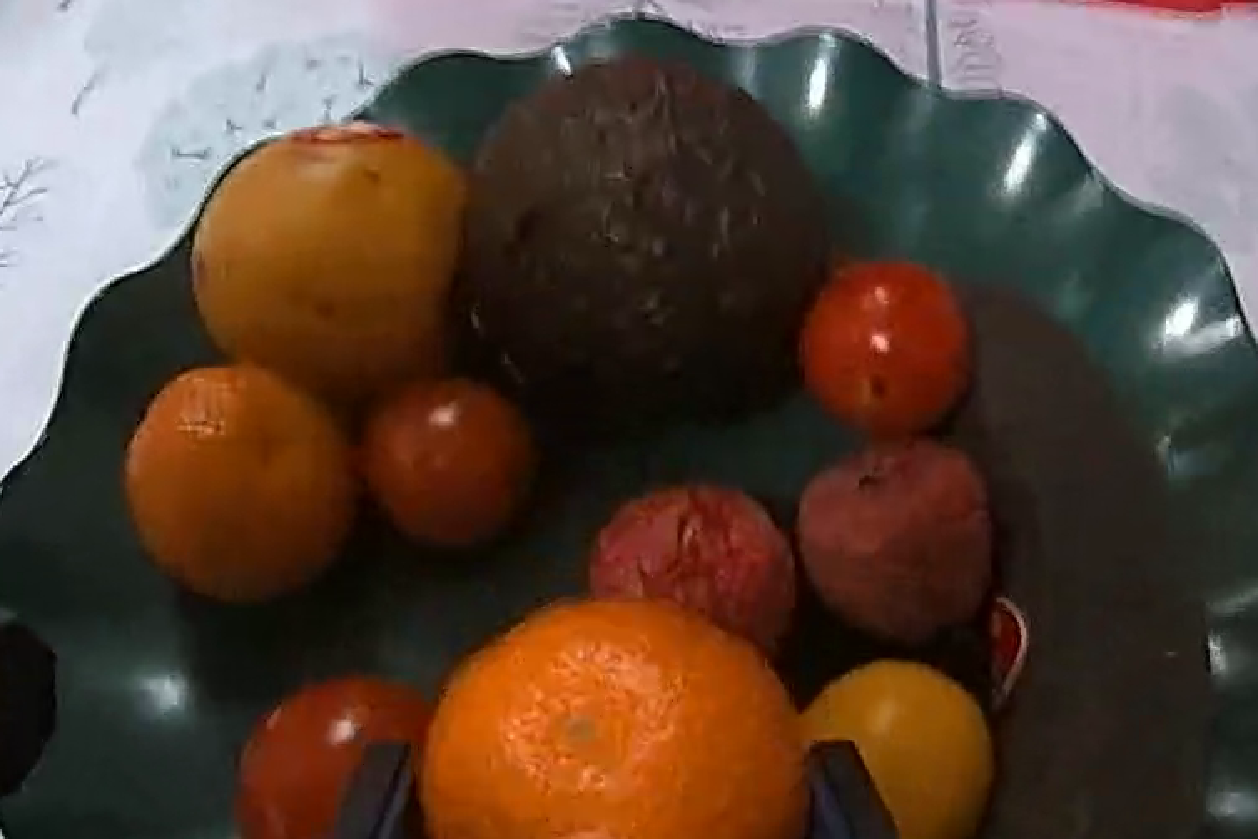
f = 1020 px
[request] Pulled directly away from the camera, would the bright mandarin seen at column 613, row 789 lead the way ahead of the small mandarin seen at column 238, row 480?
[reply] no
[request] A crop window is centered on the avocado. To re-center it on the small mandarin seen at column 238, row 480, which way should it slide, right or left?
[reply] left
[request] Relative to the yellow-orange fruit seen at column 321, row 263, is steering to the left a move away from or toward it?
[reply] toward
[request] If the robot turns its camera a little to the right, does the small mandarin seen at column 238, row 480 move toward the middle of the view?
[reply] no
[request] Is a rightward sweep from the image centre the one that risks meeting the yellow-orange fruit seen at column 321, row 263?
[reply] no
